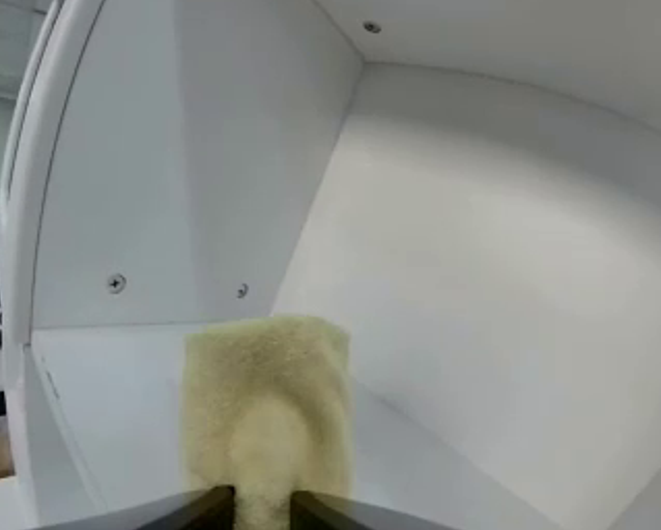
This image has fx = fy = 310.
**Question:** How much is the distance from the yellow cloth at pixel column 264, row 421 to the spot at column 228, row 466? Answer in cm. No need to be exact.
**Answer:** Straight line: 2 centimetres.

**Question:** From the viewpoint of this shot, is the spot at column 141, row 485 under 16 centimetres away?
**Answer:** Yes.

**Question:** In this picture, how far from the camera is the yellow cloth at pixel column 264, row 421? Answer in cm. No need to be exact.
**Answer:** 10 centimetres from the camera.

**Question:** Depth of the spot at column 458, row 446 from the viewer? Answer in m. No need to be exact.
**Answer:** It's 0.23 metres away.

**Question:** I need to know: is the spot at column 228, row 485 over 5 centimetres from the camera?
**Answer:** Yes.

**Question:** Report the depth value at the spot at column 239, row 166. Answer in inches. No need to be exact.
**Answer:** About 10 inches from the camera.

